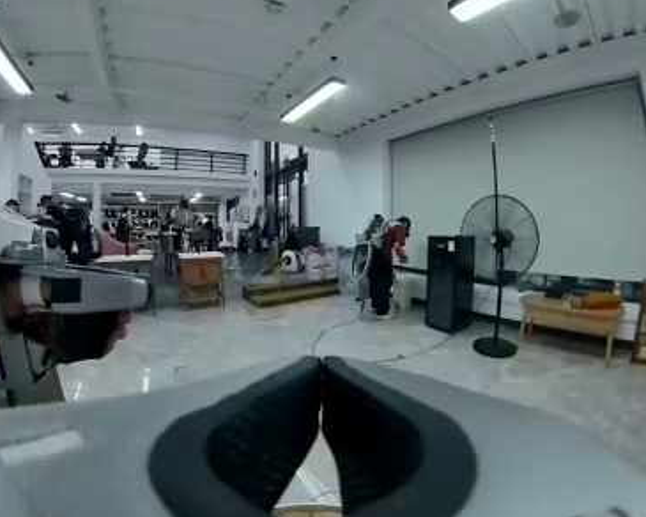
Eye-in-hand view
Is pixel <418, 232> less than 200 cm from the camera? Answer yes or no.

no

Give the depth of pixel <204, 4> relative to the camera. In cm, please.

around 138.6 cm

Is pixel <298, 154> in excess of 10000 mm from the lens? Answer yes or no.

no

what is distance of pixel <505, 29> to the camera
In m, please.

around 1.567 m

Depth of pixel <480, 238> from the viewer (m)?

around 2.377 m

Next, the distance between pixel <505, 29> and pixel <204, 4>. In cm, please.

around 261.2 cm

